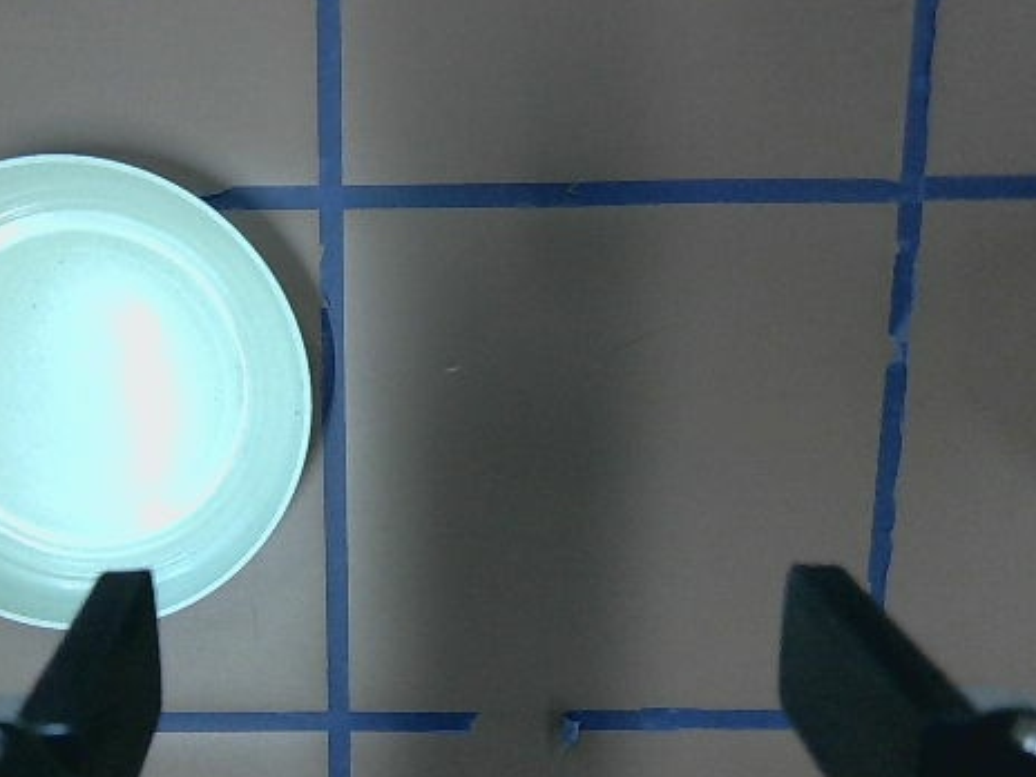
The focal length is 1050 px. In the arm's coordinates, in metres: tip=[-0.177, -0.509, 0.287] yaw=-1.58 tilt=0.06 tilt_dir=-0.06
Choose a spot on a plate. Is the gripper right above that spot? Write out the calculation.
Plate: at (70, 371)
Spot straight below the gripper: (434, 336)
Error right in the picture ≈ -0.154 m
Error up in the picture ≈ -0.011 m
Picture right, in the arm's axes = (cos(yaw), sin(yaw)) = (cos(-1.58), sin(-1.58)) = (-0.009, -1.000)
Picture up, in the arm's axes = (-sin(yaw), cos(yaw)) = (1.000, -0.009)
Move = error right × picture right + error up × picture up = -0.154 × (-0.009, -1.000) + (-0.011) × (1.000, -0.009) = (-0.010, 0.154) m
New position = tip + move = (-0.177, -0.509) + (-0.010, 0.154) = (-0.187, -0.355) m
Distance to move = √((-0.010)² + 0.154²) = 0.154 m
Lined up (within 0.02 m)? 0.154 ≥ 0.02, so no
